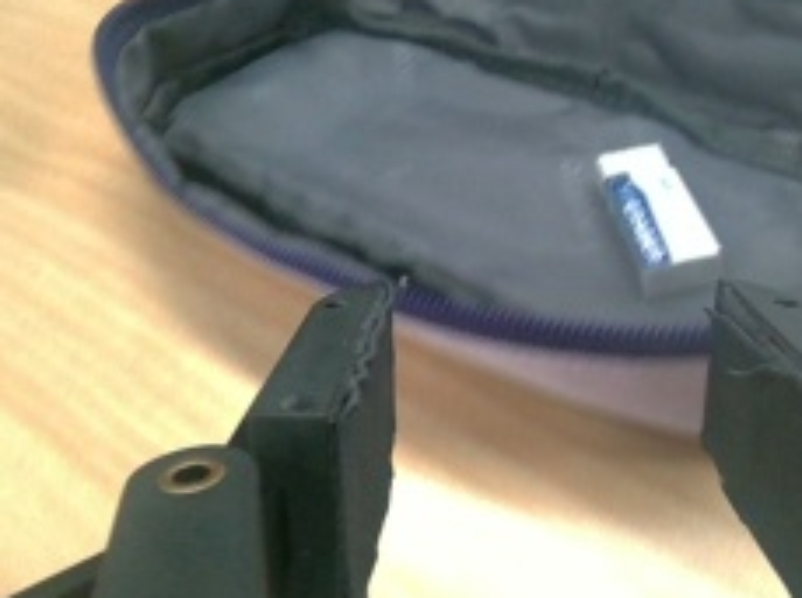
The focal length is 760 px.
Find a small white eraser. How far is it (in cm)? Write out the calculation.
Location: (646, 197)
Edges: (623, 234), (694, 204)
Size in pixels = sqrt((694 - 623)^2 + (234 - 204)^2) = 77 px
True size: about 1.8 cm
Distance = focal length * true size / size in pixels = 760 * 1.8 / 77 = 17.8 cm
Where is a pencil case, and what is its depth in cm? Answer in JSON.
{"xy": [372, 96], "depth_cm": 24.3}
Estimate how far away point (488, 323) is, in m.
0.137
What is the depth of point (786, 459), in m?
0.081
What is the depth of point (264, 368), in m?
0.186
